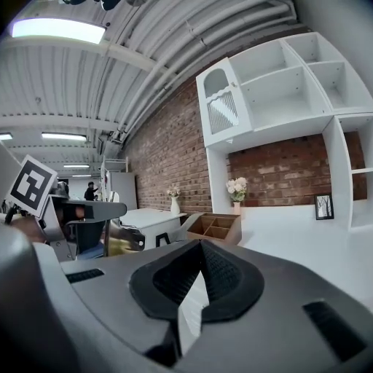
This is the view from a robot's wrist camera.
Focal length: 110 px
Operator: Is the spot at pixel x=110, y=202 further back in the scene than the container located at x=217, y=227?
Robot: No.
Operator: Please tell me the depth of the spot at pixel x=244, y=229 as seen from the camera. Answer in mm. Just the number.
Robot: 557
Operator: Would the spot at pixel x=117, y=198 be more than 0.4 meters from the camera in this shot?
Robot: No.
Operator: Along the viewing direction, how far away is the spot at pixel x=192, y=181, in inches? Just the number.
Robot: 47.1
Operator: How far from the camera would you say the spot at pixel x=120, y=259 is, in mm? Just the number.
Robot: 68
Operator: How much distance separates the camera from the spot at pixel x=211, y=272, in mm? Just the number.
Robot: 83
